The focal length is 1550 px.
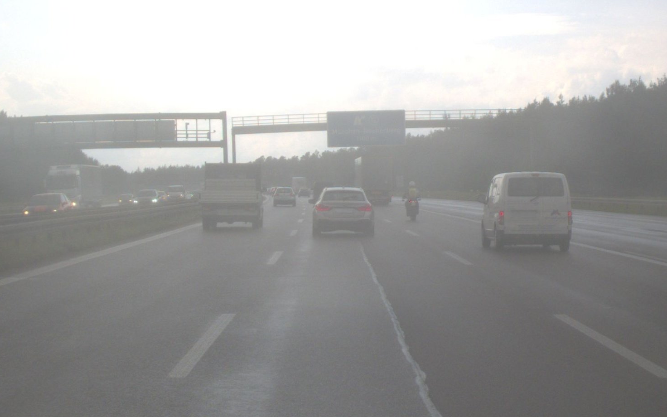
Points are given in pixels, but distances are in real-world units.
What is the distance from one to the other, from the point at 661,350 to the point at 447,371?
279 centimetres

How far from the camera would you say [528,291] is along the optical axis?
111ft

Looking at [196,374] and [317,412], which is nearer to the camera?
[317,412]

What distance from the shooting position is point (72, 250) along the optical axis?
34.6 metres

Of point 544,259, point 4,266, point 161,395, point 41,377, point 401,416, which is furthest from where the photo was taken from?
point 544,259

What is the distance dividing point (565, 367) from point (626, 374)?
3.10ft

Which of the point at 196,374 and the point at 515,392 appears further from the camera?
the point at 196,374

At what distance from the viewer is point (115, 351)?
1433 centimetres

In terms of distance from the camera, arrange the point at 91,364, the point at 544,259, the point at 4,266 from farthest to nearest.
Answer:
the point at 544,259
the point at 4,266
the point at 91,364

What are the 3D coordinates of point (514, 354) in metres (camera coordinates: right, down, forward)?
(1.68, 1.34, 14.35)

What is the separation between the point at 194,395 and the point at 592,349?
186 inches

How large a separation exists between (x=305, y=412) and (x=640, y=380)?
9.96ft

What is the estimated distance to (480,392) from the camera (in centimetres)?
1146

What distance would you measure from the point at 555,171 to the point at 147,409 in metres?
23.9

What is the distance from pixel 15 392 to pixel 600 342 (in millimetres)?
6182

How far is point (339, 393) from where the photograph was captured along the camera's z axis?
37.4ft

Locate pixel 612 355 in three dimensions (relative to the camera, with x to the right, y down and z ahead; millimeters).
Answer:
(2570, 1344, 14278)

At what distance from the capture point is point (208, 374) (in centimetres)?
1275

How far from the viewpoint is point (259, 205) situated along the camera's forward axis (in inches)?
2049

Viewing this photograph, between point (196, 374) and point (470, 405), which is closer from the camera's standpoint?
point (470, 405)

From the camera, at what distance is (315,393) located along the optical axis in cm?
1154

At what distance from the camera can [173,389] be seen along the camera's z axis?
11.8 m

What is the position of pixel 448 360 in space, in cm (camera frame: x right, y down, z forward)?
(102, 135, 1382)
